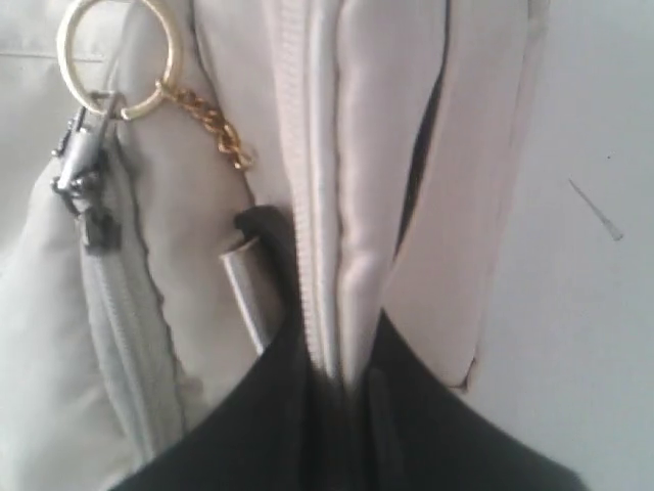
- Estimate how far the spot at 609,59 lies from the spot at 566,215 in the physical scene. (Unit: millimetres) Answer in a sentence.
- In the real scene, the spot at 566,215 and the spot at 609,59 are separated by 87 millimetres, point to point.
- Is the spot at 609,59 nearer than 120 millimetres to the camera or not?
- no
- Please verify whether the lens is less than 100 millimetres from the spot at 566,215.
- no
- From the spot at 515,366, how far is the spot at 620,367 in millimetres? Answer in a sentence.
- As the crow flies, the spot at 515,366 to the spot at 620,367 is 49 millimetres.
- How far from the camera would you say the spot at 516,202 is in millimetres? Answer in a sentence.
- The distance between the lens and the spot at 516,202 is 264 millimetres.
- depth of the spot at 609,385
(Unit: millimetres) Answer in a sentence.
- The distance between the lens and the spot at 609,385 is 249 millimetres.
